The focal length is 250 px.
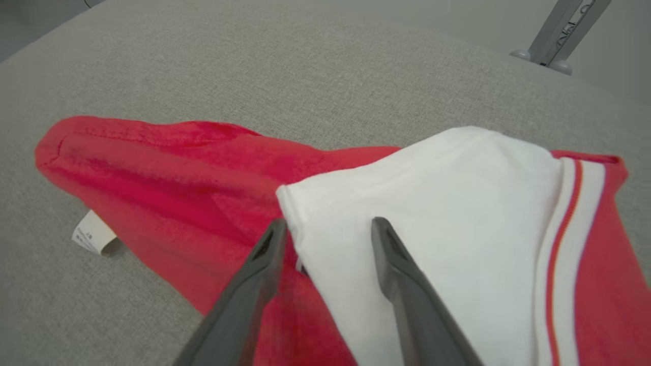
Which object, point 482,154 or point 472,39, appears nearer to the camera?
point 482,154

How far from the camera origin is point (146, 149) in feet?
0.442

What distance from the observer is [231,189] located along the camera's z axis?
12.3 centimetres

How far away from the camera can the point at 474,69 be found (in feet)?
0.735

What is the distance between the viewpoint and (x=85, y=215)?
0.511 ft

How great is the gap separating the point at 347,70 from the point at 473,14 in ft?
1.299

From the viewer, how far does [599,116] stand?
0.192 meters

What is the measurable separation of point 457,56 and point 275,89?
0.579 ft

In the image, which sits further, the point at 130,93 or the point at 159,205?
the point at 130,93

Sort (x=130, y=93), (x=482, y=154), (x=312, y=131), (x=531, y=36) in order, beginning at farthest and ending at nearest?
(x=531, y=36)
(x=130, y=93)
(x=312, y=131)
(x=482, y=154)

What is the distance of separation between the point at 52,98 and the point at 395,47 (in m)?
0.328

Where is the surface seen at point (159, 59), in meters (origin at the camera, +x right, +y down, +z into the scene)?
(-0.160, -0.120, 0.239)

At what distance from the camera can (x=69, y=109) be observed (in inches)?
8.29

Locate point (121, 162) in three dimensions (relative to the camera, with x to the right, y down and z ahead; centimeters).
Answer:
(-10.6, -1.1, 12.9)

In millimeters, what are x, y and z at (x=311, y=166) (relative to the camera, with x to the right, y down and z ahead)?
(-7, -8, 128)

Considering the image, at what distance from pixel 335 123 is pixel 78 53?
309 mm

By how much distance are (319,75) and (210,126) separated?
105mm

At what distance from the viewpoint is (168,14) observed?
29.8 centimetres

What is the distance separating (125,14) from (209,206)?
1.175 ft

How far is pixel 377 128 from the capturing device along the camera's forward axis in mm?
178

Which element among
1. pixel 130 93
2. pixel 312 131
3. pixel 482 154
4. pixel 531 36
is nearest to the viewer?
pixel 482 154

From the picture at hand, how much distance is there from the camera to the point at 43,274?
14.2cm

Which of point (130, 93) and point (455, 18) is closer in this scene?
point (130, 93)
